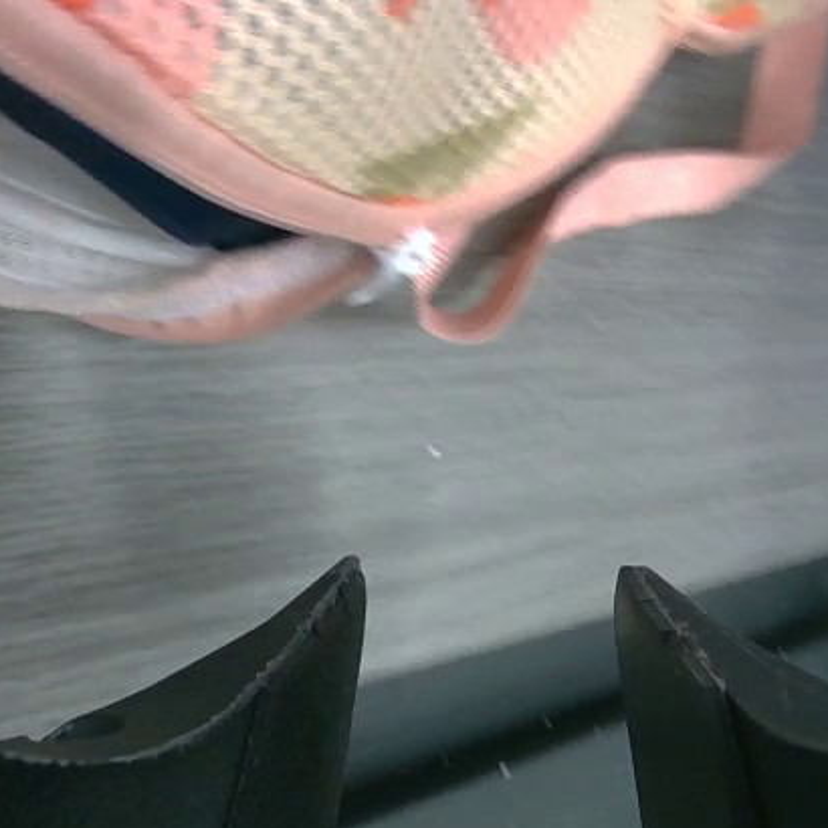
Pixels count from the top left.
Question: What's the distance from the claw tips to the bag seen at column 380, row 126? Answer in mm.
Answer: I'd put it at 81 millimetres.

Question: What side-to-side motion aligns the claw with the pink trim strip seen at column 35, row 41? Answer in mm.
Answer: Around 38 millimetres to the left.

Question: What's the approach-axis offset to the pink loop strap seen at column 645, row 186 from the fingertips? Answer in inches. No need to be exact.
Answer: The pink loop strap seen at column 645, row 186: 5 inches.

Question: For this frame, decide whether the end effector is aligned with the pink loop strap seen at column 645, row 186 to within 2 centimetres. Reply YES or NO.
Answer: NO

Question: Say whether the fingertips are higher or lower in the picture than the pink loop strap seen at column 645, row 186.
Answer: In the picture, the fingertips appear lower than the pink loop strap seen at column 645, row 186.

